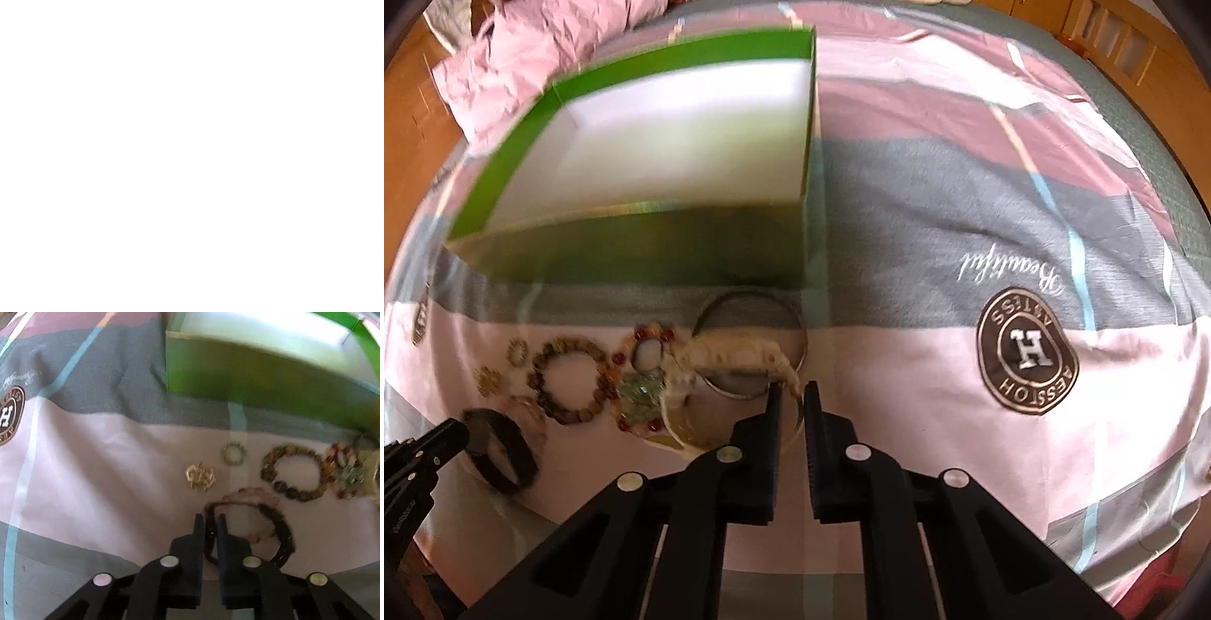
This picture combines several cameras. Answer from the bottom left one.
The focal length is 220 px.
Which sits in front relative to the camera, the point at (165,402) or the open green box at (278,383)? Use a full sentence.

The nearer to the camera, of the point at (165,402) and the open green box at (278,383), is the open green box at (278,383).

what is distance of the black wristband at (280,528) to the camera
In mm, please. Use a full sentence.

In camera coordinates, the black wristband at (280,528) has a depth of 156 mm.

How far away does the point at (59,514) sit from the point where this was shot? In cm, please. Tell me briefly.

The point at (59,514) sits 15 cm from the camera.

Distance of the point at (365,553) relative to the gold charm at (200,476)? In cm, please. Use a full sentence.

A string stretched from the gold charm at (200,476) to the point at (365,553) would measure 19 cm.

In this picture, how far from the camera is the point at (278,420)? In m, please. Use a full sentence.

The point at (278,420) appears at a camera distance of 0.20 m.

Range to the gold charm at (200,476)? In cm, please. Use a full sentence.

The gold charm at (200,476) is at a depth of 16 cm.

